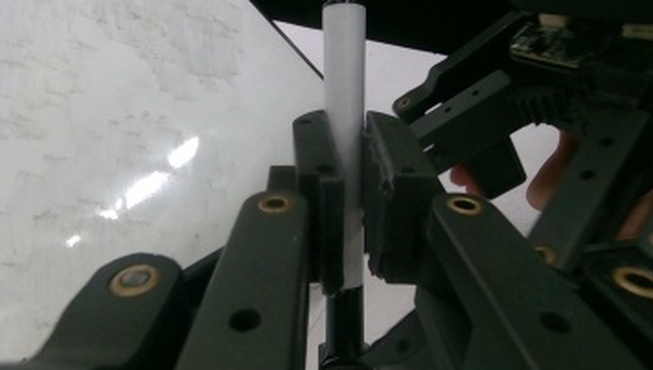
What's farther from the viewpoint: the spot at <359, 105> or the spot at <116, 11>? spot at <116, 11>
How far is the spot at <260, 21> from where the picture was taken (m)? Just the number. 0.272
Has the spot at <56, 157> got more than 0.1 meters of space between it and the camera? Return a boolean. True
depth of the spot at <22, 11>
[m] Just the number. 0.191
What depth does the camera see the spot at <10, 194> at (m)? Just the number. 0.163
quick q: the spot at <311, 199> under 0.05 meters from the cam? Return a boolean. False
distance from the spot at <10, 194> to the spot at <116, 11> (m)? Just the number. 0.115
